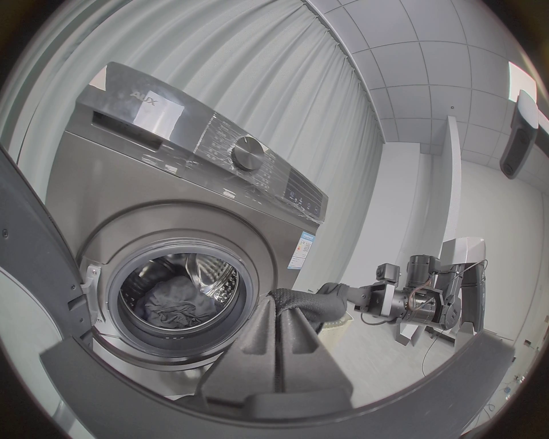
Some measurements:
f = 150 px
camera to point (390, 136) distance pls
(Unit: feet)
Answer:
7 feet
Compute the depth of point (339, 111) in camera coordinates. (Unit: feet)
Answer:
4 feet
how far away is point (376, 218) from the camera in this shot
(Unit: feet)
Answer:
7 feet
I'd like the distance from the camera to point (363, 101). (Unit: feet)
Answer:
5 feet
